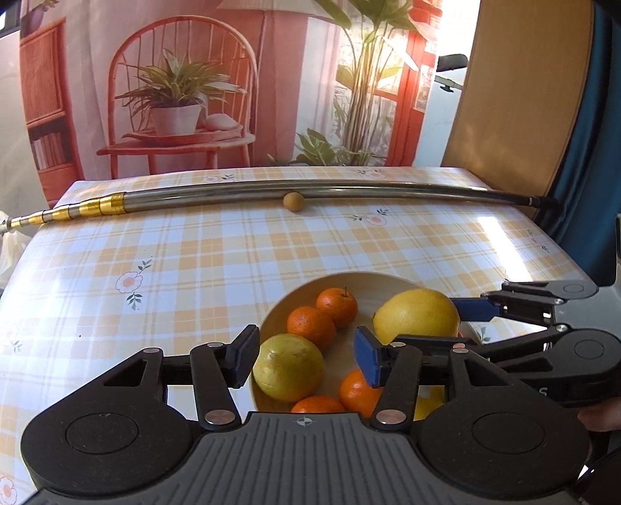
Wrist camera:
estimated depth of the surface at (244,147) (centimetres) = 74.4
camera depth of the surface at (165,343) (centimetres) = 21.9
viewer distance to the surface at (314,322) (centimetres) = 21.1
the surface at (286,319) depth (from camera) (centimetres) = 22.6
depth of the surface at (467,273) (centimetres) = 32.7
